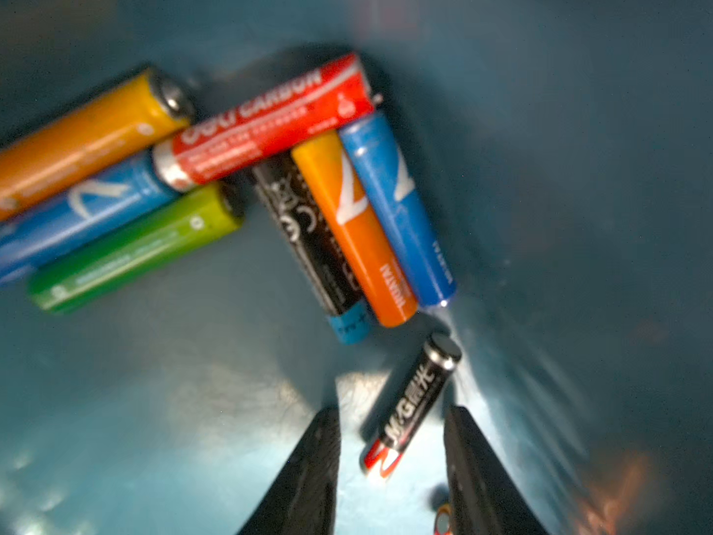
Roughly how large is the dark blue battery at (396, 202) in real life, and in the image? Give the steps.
Physical size ~ 4.2 cm
Edges: (359, 120), (443, 305)
Size in the image = sqrt((443 - 359)**2 + (305 - 120)**2) = 203 px
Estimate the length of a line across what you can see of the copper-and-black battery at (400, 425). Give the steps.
Physical size ~ 4.7 cm
Edges: (372, 477), (449, 338)
Size in the image = sqrt((449 - 372)**2 + (477 - 338)**2) = 159 px
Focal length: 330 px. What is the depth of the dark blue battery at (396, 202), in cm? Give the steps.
Distance from the camera = focal length * physical size / size in the image = 330 * 4.2 / 203 = 6.8 cm
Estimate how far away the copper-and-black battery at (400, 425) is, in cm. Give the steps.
Distance from the camera = focal length * physical size / size in the image = 330 * 4.7 / 159 = 9.8 cm
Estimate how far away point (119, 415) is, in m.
0.088
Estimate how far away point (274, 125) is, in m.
0.061
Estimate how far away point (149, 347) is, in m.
0.084
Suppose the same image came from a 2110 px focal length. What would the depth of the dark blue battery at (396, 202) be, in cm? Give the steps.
Distance from the camera = focal length * physical size / size in the image = 2110 * 4.2 / 203 = 43.7 cm
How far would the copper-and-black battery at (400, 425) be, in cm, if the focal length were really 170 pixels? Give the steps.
Distance from the camera = focal length * physical size / size in the image = 170 * 4.7 / 159 = 5.0 cm
